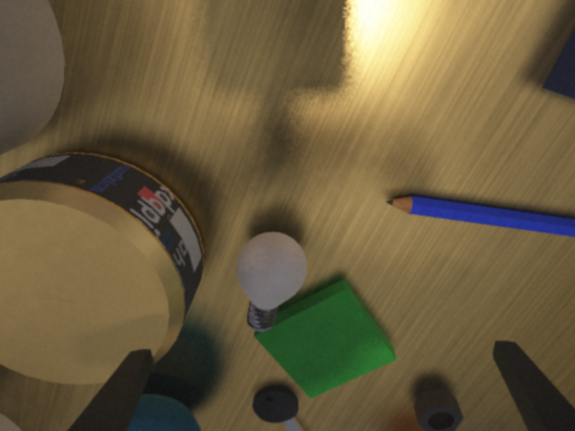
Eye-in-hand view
left/right + up/down from the gripper axis to the pencil
Answer: Right: 3.1 inches, then up: 0.7 inches.
The can is on the left or the right of the end effector?
Answer: Left.
In gripper coordinates, how is the bulb offset from the fingertips?
Answer: Left: 0.7 inches, then up: 0.3 inches, then forward: 1.0 inches.
on the wrist cam picture how far up or down is the key from where the fingers aim
Answer: Down: 3.5 inches.
Determine the left-right offset of the key from the fingertips.
Answer: Left: 0.8 inches.
